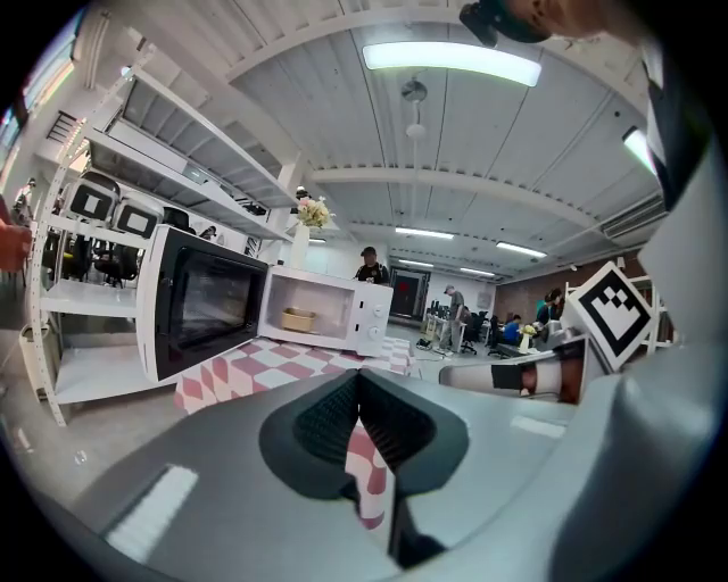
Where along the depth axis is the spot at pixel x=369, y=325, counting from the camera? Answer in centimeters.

roughly 55.1 cm

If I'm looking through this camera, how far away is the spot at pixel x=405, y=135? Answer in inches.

roughly 62.7 in

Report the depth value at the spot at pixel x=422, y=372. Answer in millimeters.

roughly 2387 mm

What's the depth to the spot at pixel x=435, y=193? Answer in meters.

roughly 2.543 m

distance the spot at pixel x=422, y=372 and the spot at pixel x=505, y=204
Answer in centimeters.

roughly 305.8 cm

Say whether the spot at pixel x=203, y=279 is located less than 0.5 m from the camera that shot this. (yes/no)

yes

